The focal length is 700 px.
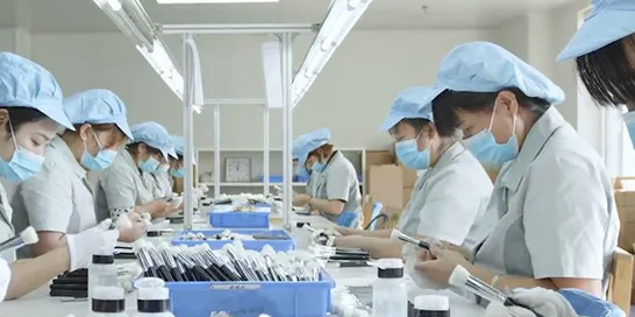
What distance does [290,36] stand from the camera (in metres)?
3.31

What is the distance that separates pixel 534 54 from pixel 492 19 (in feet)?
2.72

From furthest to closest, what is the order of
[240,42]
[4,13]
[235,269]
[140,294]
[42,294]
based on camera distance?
[240,42] > [4,13] > [42,294] > [235,269] > [140,294]

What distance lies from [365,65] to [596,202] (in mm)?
8085

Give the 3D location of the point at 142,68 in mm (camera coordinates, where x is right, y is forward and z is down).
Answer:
(-2457, 9748, -1264)

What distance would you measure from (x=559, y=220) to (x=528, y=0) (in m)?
6.91

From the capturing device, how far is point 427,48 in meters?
9.92

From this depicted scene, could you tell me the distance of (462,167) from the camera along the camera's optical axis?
3.32m

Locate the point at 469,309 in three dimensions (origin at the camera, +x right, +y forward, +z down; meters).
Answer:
(0.42, 1.99, 0.42)

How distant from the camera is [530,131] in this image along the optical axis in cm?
221

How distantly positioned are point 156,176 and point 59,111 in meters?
5.86

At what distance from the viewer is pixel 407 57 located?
32.5 feet

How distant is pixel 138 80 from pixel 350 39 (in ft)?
9.89

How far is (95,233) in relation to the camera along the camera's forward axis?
232cm

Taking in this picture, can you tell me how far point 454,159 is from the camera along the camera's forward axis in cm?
336

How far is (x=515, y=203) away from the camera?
2081 millimetres

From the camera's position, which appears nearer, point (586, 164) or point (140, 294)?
point (140, 294)

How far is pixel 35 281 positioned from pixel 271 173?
762 centimetres

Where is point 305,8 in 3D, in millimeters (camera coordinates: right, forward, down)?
(-154, 8430, -1769)

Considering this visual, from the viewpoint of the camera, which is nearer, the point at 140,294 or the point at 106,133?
the point at 140,294

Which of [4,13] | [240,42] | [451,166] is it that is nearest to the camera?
[451,166]

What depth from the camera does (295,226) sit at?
13.5 ft

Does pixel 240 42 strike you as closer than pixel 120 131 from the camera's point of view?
No
